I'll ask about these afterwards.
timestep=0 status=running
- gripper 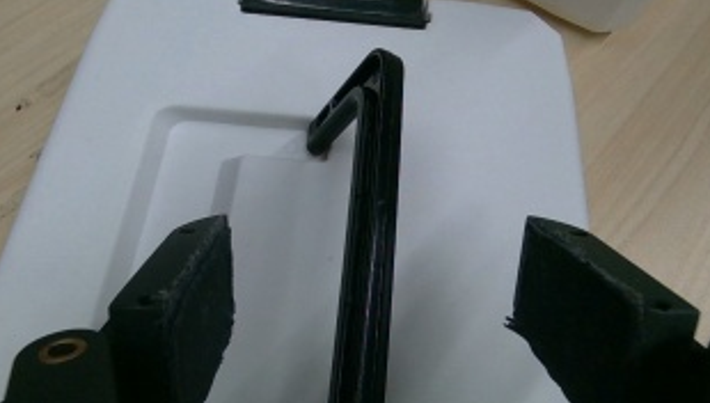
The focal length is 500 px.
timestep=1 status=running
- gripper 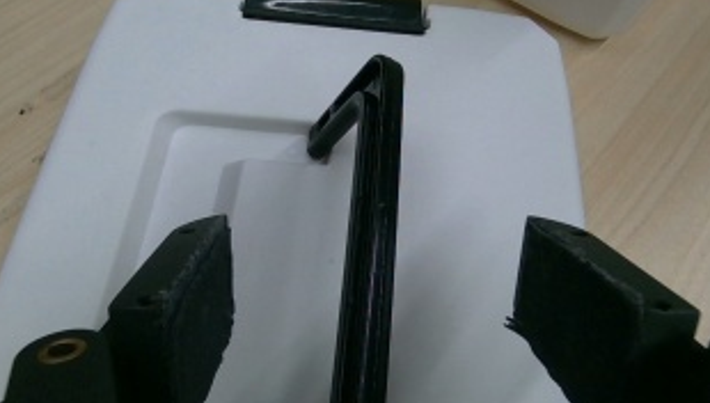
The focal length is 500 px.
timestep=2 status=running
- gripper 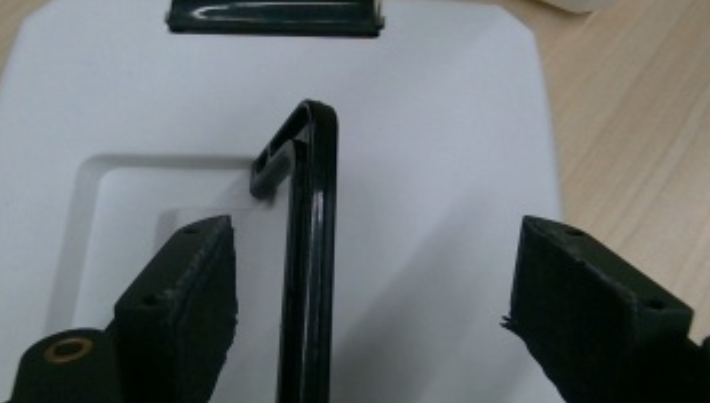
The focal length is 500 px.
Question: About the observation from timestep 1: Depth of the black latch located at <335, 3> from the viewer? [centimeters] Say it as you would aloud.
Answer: nineteen centimetres

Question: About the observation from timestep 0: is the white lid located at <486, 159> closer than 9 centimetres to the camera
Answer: nope

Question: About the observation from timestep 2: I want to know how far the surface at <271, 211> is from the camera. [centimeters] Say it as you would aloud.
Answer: fourteen centimetres

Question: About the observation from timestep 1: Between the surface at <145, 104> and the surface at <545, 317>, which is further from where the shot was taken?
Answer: the surface at <145, 104>

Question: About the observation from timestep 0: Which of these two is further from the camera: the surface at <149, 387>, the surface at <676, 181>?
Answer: the surface at <676, 181>

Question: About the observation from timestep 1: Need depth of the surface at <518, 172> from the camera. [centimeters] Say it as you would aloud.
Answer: seventeen centimetres

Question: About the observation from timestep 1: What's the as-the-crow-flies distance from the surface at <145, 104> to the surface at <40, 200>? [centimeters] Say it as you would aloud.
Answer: five centimetres

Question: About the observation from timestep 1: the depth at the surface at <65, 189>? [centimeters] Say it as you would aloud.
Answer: fifteen centimetres

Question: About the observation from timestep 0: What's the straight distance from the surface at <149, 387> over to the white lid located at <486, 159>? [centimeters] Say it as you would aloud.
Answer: thirteen centimetres

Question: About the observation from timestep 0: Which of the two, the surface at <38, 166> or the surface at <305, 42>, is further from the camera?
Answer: the surface at <305, 42>

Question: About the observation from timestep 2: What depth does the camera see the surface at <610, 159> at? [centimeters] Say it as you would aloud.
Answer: eighteen centimetres

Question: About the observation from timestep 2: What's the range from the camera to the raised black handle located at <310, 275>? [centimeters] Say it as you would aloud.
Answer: nine centimetres

